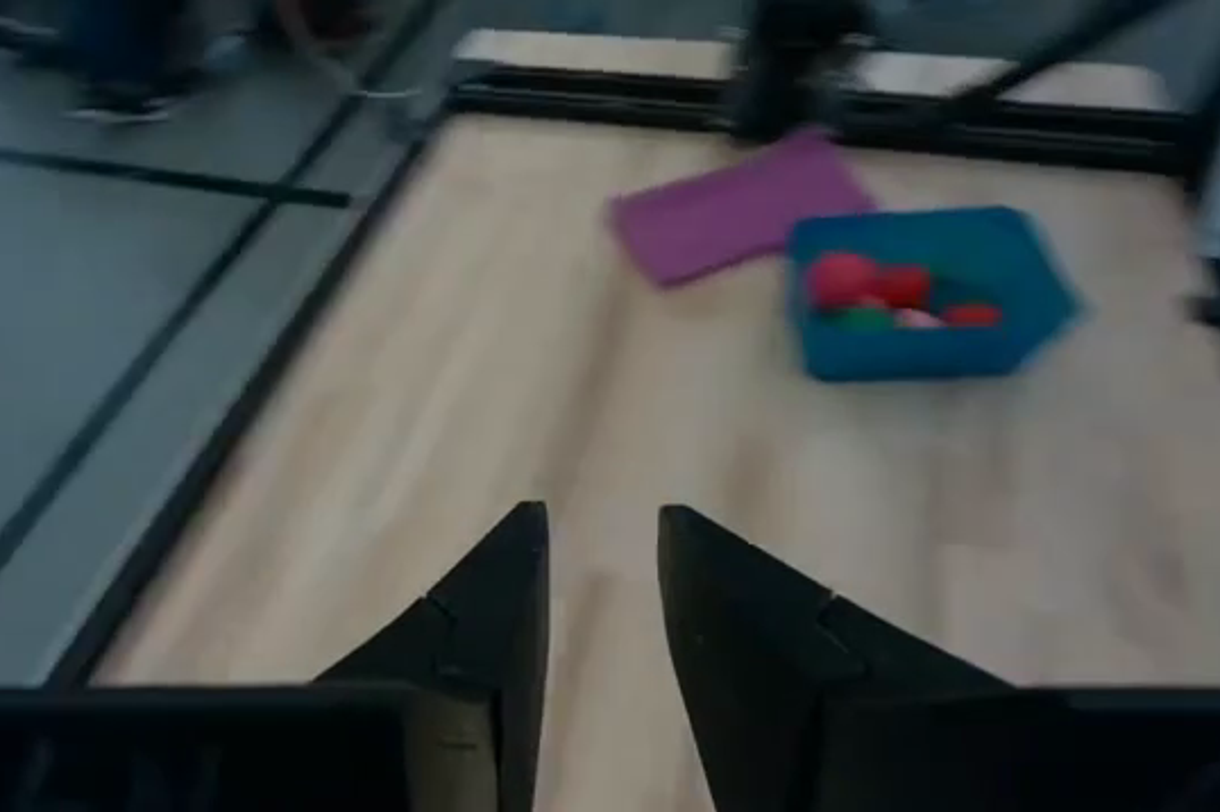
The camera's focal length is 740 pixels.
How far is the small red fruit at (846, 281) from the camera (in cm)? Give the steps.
Real span: about 5.3 cm
Edge pixels: (810, 281), (874, 281)
Span in the image = 874 - 810 = 64 px
Depth = focal length * real span / span in the image = 740 * 5.3 / 64 = 61.3 cm
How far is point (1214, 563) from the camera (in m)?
0.47
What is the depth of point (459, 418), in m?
0.60
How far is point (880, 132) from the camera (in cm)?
74.5
